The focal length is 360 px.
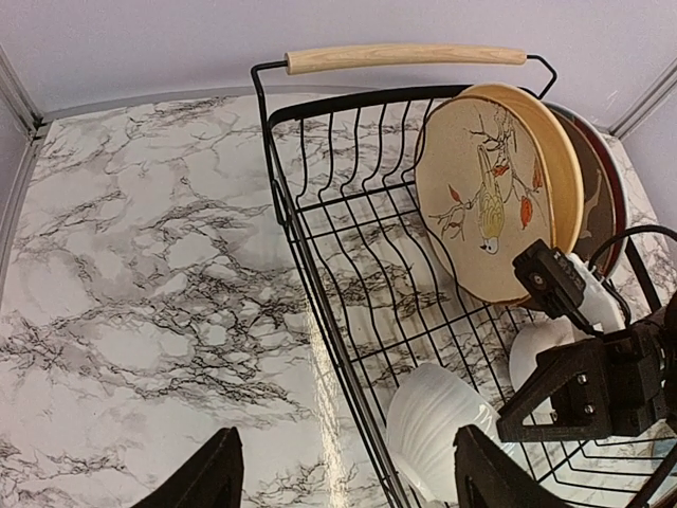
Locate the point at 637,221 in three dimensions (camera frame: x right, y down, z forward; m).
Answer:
(0.557, -0.076, 0.521)

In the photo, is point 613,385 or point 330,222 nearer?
point 613,385

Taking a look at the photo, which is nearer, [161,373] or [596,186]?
[596,186]

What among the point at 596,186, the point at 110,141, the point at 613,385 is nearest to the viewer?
the point at 613,385

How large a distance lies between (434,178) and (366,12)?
24.9 cm

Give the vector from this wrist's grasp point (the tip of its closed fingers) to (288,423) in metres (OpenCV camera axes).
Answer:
(-0.055, 0.103, 0.224)

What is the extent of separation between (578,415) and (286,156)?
16.08 inches

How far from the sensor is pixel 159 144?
0.41 meters

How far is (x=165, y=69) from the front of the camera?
0.42 meters

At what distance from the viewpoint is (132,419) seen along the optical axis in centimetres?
28.9

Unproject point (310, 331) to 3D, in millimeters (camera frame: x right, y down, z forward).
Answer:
(-35, 71, 356)

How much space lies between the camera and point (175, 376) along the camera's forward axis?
315 mm

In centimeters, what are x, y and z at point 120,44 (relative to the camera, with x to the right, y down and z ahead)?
(-31.0, -29.9, 36.4)

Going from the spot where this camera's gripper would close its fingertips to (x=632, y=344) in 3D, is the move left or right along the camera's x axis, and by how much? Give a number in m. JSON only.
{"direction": "right", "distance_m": 0.176}

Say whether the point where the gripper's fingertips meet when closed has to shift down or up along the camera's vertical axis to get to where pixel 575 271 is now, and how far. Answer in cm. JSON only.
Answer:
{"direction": "up", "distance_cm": 4.6}

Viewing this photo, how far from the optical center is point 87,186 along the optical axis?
1.224 feet

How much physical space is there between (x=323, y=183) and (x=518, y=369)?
31.3cm

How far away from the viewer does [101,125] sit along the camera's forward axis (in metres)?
0.41

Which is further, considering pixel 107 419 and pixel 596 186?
pixel 107 419

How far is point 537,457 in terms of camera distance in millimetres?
335

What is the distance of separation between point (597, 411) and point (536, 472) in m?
0.23

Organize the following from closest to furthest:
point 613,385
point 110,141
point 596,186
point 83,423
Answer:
point 613,385, point 596,186, point 83,423, point 110,141

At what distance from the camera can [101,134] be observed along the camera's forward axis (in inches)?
15.94

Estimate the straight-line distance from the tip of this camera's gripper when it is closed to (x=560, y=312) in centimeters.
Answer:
19.2

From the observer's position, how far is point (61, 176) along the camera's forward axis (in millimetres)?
373

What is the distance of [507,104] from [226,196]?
31.2cm

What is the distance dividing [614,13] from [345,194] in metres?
0.54
